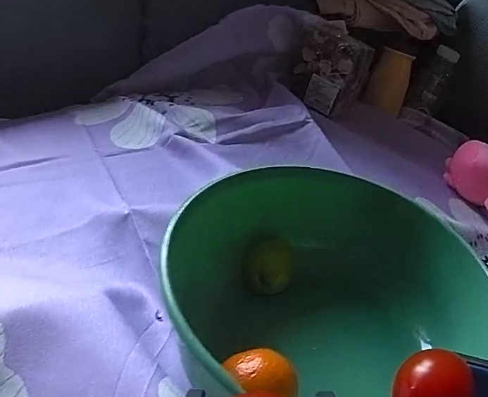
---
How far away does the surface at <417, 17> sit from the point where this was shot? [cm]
Approx. 66.7 centimetres

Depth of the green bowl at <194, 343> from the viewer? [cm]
Approx. 16.8 centimetres

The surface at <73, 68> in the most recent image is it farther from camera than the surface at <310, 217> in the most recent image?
Yes

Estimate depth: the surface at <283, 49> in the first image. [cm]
Approx. 61.4 centimetres

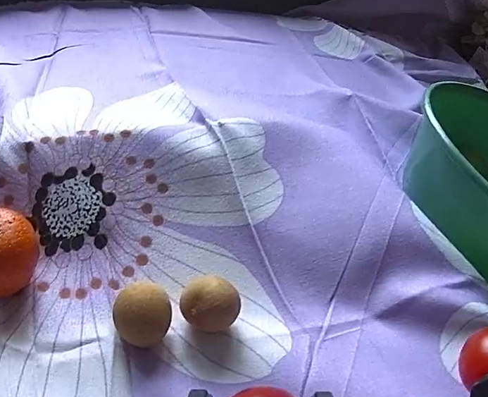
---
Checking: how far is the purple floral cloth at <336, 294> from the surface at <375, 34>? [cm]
Approx. 48.9 centimetres

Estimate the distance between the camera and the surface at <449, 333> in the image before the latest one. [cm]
Approx. 25.4 centimetres

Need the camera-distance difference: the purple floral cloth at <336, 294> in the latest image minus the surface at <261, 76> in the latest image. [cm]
Approx. -17.6 centimetres

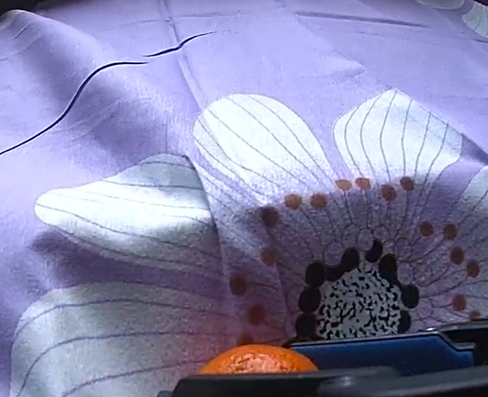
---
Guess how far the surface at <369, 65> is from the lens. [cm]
Approx. 27.4 centimetres

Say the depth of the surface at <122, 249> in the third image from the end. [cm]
Approx. 30.4 centimetres

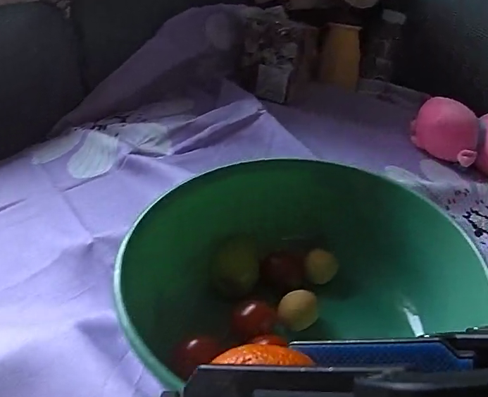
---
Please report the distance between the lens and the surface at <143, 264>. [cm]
Approx. 23.9 centimetres

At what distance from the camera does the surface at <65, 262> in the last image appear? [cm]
Approx. 31.1 centimetres

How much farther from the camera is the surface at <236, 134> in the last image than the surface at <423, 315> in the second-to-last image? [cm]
34.2 centimetres

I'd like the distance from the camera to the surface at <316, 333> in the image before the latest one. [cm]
Approx. 12.8 centimetres

